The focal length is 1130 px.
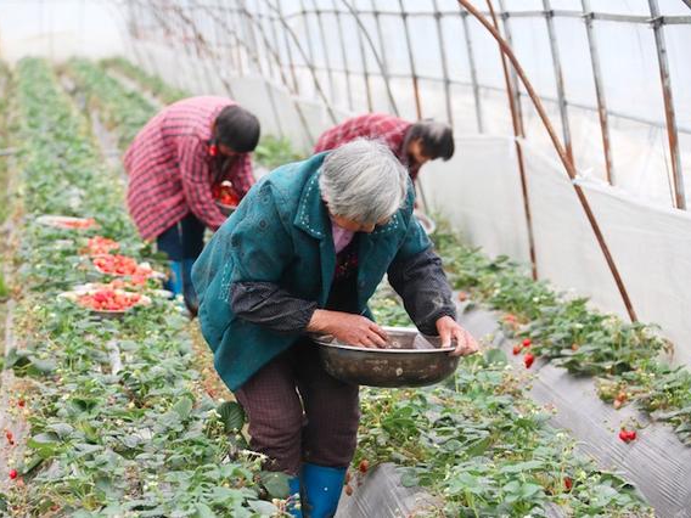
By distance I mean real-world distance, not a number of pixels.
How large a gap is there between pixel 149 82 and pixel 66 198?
52.5 ft

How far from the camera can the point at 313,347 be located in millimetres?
3755

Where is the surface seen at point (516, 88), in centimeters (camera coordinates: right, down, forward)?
(120, -120, 795)

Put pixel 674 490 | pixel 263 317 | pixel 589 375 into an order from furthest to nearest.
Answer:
pixel 589 375
pixel 674 490
pixel 263 317

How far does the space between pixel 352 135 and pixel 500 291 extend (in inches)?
47.6

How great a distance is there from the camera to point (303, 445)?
3845 mm

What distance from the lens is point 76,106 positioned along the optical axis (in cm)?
1956

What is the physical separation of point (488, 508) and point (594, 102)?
14.3 feet

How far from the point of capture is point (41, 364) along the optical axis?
4570 mm

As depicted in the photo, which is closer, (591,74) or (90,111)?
(591,74)

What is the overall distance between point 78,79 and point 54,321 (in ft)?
65.3

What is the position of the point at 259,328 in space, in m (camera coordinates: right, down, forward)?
(-0.27, 0.22, 3.58)

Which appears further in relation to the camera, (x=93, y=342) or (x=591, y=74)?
(x=591, y=74)

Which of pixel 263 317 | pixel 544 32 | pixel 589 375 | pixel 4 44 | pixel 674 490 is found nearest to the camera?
pixel 263 317

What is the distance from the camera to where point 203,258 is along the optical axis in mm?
3772

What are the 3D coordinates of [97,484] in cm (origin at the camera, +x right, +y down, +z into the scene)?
(-75, 69, 344)

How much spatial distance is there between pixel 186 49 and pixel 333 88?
27.3ft

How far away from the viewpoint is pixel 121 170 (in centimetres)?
1266

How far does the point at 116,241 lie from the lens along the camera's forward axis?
23.8ft

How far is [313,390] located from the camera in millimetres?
3777

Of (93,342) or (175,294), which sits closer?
(93,342)

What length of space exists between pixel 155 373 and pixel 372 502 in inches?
38.5

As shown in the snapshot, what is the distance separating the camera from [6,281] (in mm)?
7829
